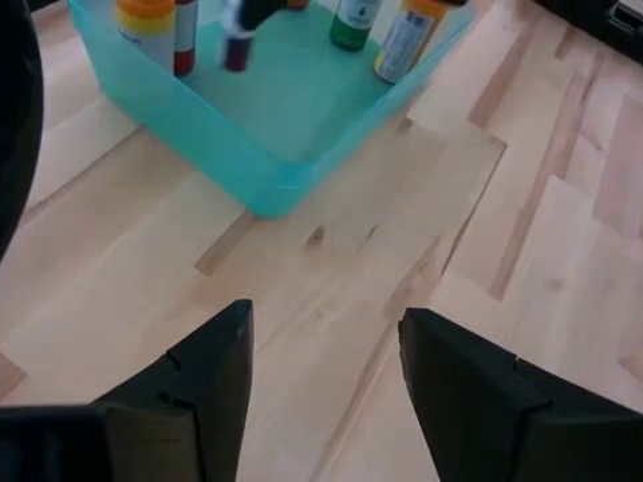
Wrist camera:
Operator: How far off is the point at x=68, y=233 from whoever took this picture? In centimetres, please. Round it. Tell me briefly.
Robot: The point at x=68, y=233 has a depth from the camera of 24 cm.
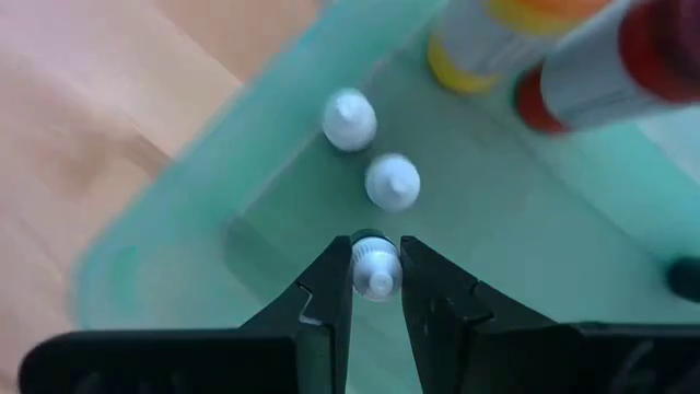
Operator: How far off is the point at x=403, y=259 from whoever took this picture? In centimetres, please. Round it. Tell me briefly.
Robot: The point at x=403, y=259 has a depth from the camera of 10 cm.
